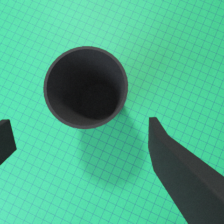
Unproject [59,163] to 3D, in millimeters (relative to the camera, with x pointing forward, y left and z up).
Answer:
(249, 68, -68)

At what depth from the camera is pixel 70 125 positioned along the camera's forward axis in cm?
16.7

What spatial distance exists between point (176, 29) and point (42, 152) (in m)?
0.25

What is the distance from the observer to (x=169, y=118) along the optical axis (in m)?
0.24

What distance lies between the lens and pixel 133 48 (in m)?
0.26

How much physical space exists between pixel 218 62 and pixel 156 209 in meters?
0.21

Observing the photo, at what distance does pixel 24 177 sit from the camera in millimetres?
250

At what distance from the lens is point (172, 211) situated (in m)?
0.23

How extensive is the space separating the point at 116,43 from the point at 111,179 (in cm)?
18.5

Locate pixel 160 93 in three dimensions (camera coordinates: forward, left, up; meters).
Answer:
(0.248, -0.066, 0.025)

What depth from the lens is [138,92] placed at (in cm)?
25.1

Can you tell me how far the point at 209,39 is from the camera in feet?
0.83

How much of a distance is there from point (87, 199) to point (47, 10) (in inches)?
10.59

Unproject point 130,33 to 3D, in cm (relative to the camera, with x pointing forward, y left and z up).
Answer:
(26.2, -2.6, 11.1)

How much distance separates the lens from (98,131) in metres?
0.25

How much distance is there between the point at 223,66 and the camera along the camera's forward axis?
0.805 ft
